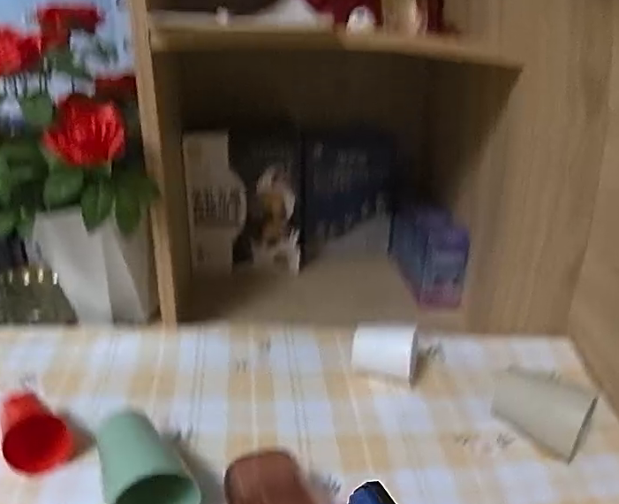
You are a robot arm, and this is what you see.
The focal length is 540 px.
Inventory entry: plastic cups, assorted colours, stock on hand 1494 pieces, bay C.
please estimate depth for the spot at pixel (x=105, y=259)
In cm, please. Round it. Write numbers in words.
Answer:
Sixty-two centimetres.
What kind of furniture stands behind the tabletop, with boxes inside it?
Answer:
It is a wooden shelf unit.
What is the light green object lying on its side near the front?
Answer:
A cup
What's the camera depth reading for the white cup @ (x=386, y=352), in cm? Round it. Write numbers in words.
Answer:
Fifty-seven centimetres.
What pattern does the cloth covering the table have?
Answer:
It has a checked pattern in pale yellow and white.
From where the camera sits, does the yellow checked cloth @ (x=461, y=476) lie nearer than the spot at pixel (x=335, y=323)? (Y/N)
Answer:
Y.
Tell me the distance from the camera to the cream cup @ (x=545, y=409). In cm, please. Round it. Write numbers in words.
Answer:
Forty-nine centimetres.
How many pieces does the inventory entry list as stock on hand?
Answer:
The entry lists 1494 pieces in stock.
